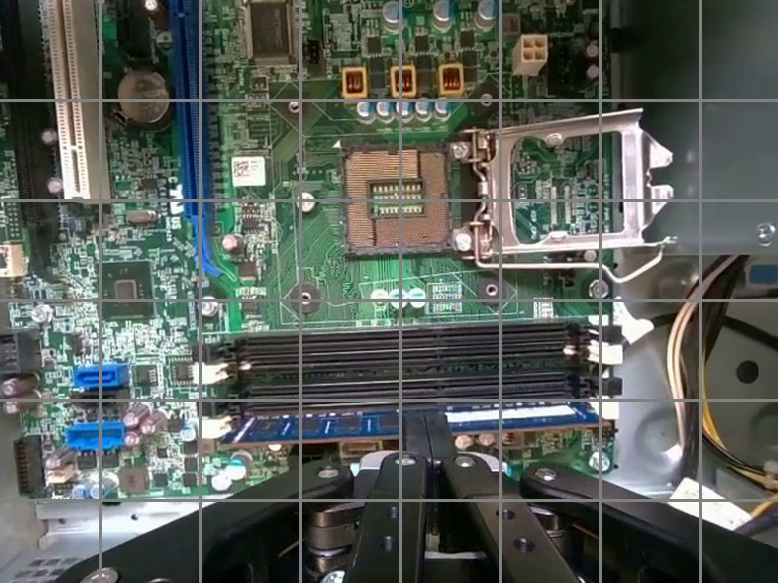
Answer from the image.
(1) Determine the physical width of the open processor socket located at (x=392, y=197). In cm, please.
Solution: Around 4.0 cm.
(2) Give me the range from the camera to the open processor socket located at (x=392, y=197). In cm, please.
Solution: Around 18.9 cm.
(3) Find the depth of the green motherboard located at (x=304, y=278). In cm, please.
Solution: Around 19.2 cm.
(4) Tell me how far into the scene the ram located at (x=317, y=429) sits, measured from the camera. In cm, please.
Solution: Around 17.3 cm.
